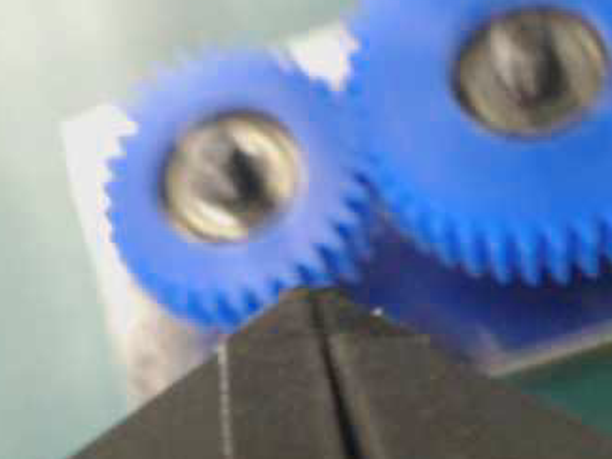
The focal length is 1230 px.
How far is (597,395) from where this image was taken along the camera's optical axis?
0.30 meters

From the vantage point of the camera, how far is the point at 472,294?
0.29 meters

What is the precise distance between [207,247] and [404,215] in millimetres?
43

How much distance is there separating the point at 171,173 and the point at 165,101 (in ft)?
0.06

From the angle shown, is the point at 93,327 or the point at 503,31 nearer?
the point at 503,31

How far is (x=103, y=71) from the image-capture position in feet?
1.17

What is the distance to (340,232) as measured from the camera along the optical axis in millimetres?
254

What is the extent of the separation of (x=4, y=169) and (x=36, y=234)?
2.4 cm

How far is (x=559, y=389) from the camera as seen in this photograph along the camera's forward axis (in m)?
0.30

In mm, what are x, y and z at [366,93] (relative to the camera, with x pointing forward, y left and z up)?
(269, -13, 29)

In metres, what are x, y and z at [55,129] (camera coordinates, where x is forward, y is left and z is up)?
(0.353, 0.072, 0.029)

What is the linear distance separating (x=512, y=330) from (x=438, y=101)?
2.24 inches

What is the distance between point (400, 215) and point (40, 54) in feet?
0.48

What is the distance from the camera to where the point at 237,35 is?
0.35 meters

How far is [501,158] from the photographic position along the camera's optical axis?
25.6cm

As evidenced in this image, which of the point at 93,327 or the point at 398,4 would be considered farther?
the point at 93,327

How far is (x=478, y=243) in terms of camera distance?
257mm

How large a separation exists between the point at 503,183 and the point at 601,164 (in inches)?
0.77

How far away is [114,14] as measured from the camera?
1.190 ft

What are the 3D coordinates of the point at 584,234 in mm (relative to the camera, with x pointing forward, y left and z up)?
(248, -55, -1)
